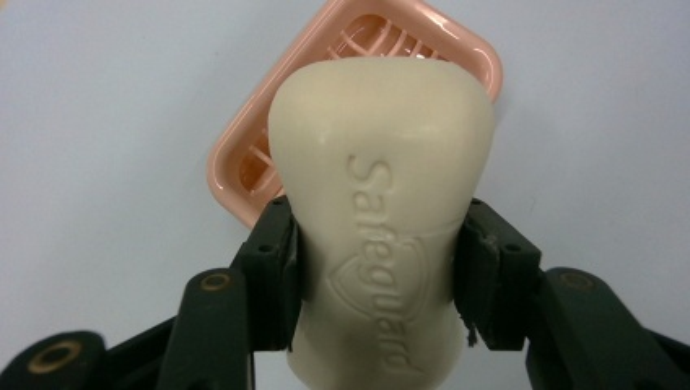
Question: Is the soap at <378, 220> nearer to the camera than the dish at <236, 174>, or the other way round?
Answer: The soap.

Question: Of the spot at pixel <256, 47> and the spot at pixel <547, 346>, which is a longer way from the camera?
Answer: The spot at pixel <256, 47>.

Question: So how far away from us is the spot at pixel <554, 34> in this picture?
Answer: 0.171 m.

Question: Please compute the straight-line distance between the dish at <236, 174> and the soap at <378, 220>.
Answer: 0.105 m.

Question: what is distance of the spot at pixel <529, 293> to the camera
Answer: 0.071 m.

